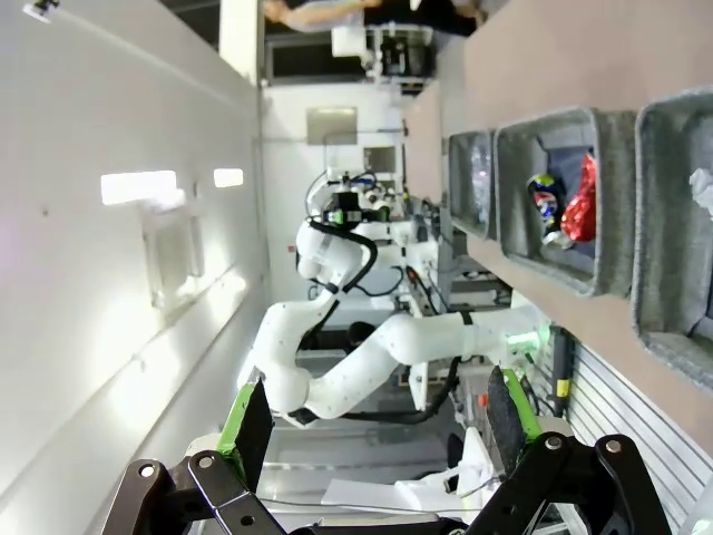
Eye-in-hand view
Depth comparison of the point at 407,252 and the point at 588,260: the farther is the point at 407,252.
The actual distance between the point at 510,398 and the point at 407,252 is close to 202 centimetres.
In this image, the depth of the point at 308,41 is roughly 522 centimetres.
